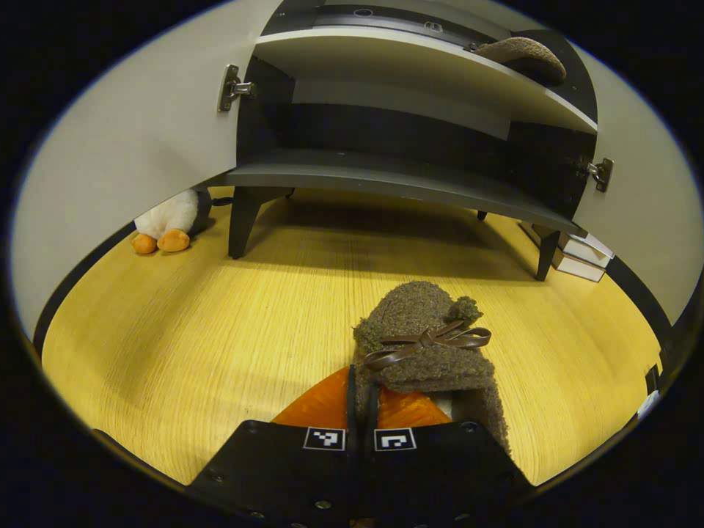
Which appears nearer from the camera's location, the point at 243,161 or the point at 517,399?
the point at 517,399

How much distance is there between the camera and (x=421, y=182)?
212 millimetres

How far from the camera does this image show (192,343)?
166 mm

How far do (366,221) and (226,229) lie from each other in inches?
9.08

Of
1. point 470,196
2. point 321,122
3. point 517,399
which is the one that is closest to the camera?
point 517,399

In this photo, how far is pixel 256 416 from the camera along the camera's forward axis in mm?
122

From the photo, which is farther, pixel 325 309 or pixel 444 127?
pixel 444 127

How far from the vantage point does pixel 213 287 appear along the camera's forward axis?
0.748 feet

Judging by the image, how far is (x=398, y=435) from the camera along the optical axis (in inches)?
2.38

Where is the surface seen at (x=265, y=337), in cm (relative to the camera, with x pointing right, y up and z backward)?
(-7.6, -7.2, -18.5)

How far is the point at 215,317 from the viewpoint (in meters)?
0.196

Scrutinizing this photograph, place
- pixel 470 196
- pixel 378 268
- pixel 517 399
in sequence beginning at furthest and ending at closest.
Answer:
pixel 378 268
pixel 470 196
pixel 517 399

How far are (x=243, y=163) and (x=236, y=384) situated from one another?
251 millimetres

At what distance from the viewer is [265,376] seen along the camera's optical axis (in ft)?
0.504

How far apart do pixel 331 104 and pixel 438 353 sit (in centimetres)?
45.5

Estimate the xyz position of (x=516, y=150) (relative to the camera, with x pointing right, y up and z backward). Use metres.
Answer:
(0.318, 0.257, -0.326)

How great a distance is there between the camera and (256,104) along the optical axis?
209mm

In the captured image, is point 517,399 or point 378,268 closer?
point 517,399

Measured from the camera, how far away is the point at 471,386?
94mm

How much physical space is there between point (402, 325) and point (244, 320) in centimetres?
14.5

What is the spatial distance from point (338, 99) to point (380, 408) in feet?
1.589

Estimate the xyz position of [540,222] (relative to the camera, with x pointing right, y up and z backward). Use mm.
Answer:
(220, 57, -206)

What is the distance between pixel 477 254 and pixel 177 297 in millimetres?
414
